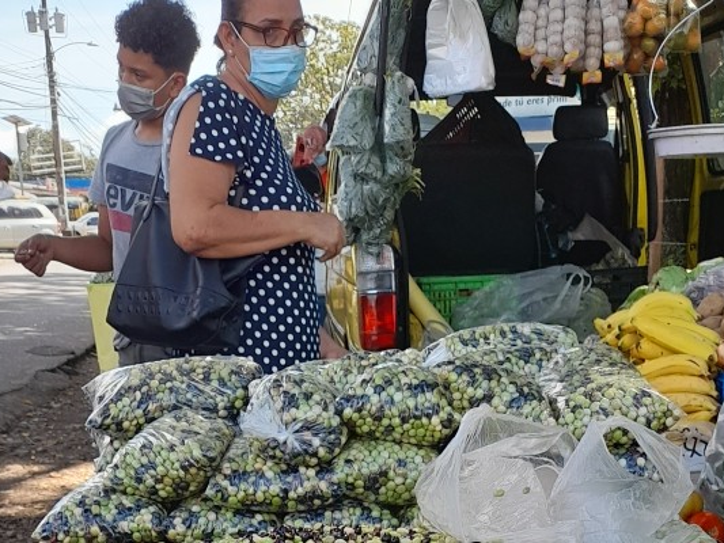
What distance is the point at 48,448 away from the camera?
21.3ft

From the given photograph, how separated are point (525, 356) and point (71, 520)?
3.66 feet

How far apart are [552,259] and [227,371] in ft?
12.0

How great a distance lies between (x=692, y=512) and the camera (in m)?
2.48

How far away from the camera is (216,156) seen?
7.99 feet

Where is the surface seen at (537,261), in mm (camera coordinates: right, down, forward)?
(1026, -60, 5265)

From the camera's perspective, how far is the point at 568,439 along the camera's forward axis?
191 centimetres

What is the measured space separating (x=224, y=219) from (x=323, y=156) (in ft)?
17.6

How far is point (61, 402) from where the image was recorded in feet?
26.1

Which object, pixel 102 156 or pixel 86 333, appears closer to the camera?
pixel 102 156

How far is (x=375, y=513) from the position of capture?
1990mm

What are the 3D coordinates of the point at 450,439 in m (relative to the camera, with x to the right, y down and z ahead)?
(0.20, 0.37, 2.01)

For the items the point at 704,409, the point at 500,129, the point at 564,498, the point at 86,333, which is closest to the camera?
the point at 564,498

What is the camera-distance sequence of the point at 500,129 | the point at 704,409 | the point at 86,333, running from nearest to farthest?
1. the point at 704,409
2. the point at 500,129
3. the point at 86,333

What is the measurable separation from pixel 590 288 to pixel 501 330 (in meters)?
2.54

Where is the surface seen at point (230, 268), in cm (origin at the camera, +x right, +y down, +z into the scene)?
(-37, -1, 254)

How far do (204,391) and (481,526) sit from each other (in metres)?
0.74

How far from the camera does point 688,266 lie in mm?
5464

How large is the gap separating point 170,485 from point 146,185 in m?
1.60

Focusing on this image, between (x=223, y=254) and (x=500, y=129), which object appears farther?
(x=500, y=129)

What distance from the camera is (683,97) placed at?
18.4 ft

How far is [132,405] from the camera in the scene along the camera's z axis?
2078 mm

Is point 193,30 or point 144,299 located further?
point 193,30
